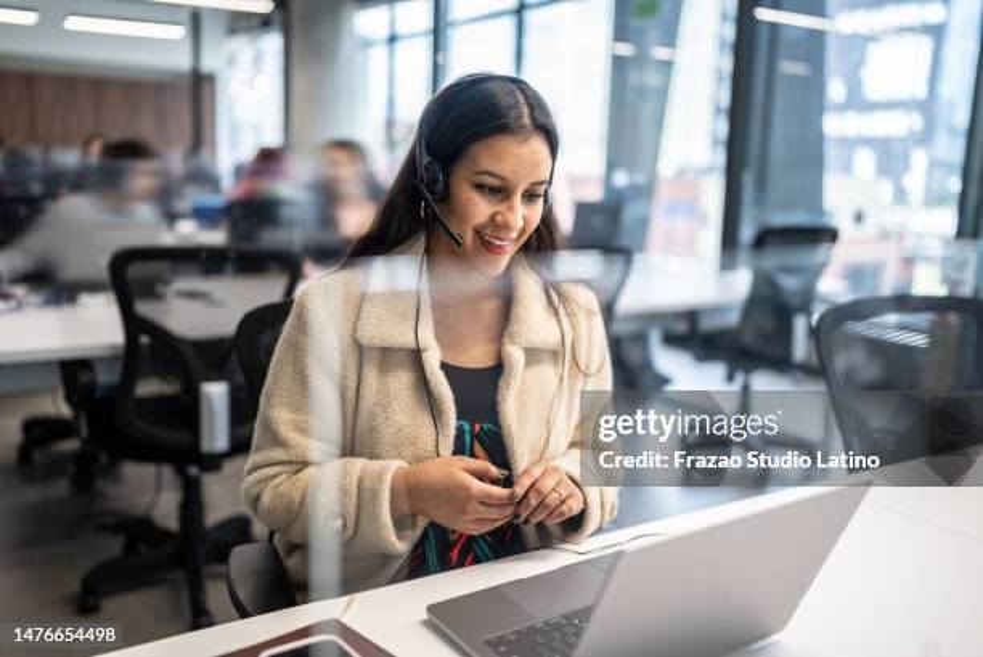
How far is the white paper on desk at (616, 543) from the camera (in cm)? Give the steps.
Opposite edges: (555, 550), (665, 533)
Real span ≈ 13.2 cm
Span in pixels = √((665 − 555)² + (550 − 533)²) = 111 px
Focal length ≈ 890 px
Depth = focal length × real span ÷ span in pixels = 890 × 13.2 ÷ 111 = 105.8 cm
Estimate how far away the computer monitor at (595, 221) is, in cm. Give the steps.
Opposite edges: (573, 224), (619, 224)
Real span ≈ 16.5 cm
Span in pixels = 619 − 573 = 46 px
Depth = focal length × real span ÷ span in pixels = 890 × 16.5 ÷ 46 = 319.2 cm
